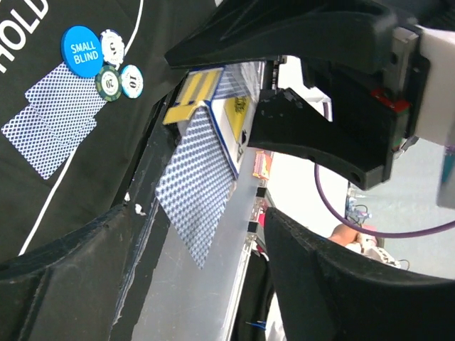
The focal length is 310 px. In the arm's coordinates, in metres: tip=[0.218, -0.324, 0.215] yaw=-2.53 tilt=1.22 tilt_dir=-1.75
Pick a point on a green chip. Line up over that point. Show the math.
Green chip: pixel (109, 85)
Spot straight below the gripper: (195, 209)
Offset right in the image ≈ 0.145 m (measured in the arm's xy plane; from this camera angle, the point appears left of the landing spot)
Offset up in the image ≈ 0.085 m
Image right, in the arm's axes = (cos(yaw), sin(yaw)) = (cos(-2.53), sin(-2.53)) = (-0.819, -0.574)
Image up, in the arm's axes = (-sin(yaw), cos(yaw)) = (0.574, -0.819)
Move = offset right * image right + offset up * image up = 0.145 * (-0.819, -0.574) + 0.085 * (0.574, -0.819) = (-0.070, -0.153) m
Target = tip + move = (0.218, -0.324) + (-0.070, -0.153) = (0.148, -0.477) m
Length of the move = sqrt((-0.070)^2 + (-0.153)^2) = 0.168 m
Lined up to begin with (within 0.02 m)? 0.168 >= 0.02, so no
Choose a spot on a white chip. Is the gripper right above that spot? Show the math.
White chip: pixel (131, 76)
Spot straight below the gripper: (195, 209)
Offset right in the image ≈ 0.185 m (measured in the arm's xy plane; from this camera angle, the point appears left of the landing spot)
Offset up in the image ≈ 0.101 m
Image right, in the arm's axes = (cos(yaw), sin(yaw)) = (cos(-2.53), sin(-2.53)) = (-0.819, -0.574)
Image up, in the arm's axes = (-sin(yaw), cos(yaw)) = (0.574, -0.819)
Move = offset right * image right + offset up * image up = 0.185 * (-0.819, -0.574) + 0.101 * (0.574, -0.819) = (-0.094, -0.189) m
Target = tip + move = (0.218, -0.324) + (-0.094, -0.189) = (0.124, -0.513) m
Length of the move = sqrt((-0.094)^2 + (-0.189)^2) = 0.211 m
Lined up (within 0.02 m)? 0.211 >= 0.02, so no
